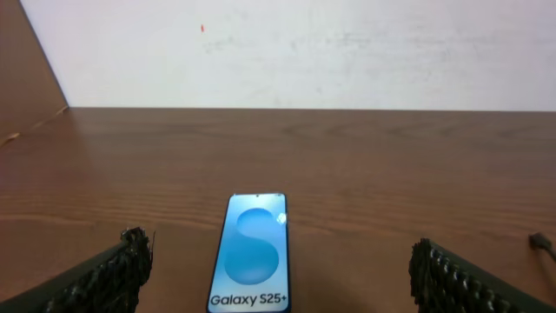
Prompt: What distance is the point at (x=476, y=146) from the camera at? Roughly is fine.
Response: 0.47 m.

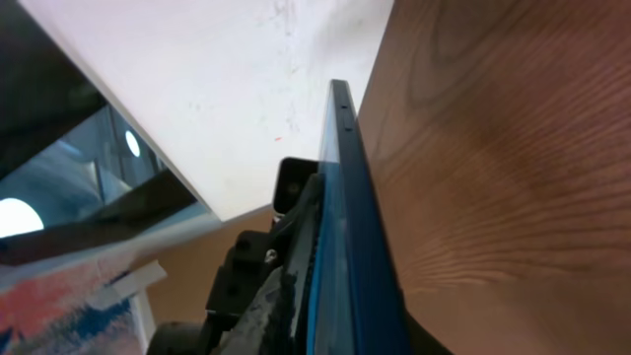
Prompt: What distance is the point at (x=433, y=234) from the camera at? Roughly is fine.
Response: 0.51 m.

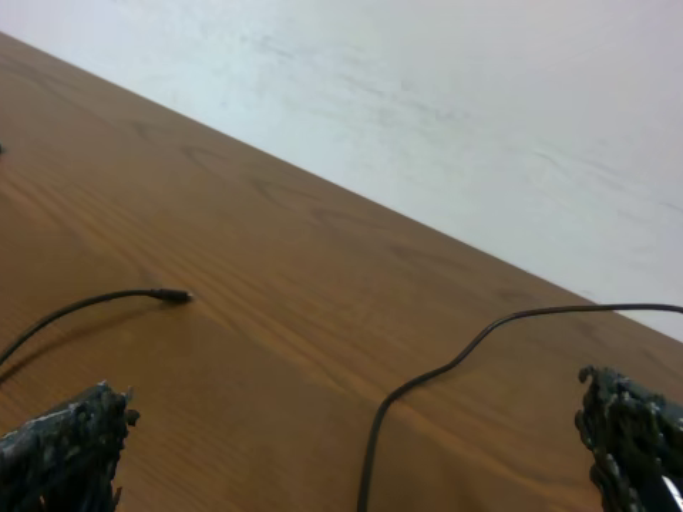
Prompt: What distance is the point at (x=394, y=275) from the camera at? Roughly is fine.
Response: 0.49 m.

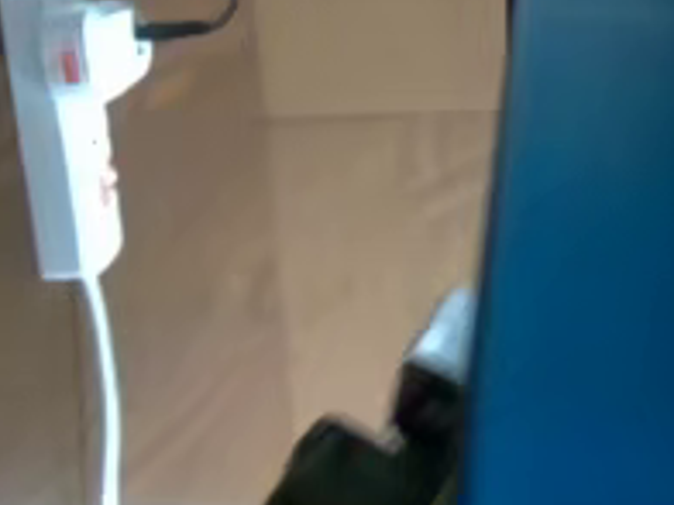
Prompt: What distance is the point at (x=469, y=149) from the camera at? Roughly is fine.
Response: 1.01 m.

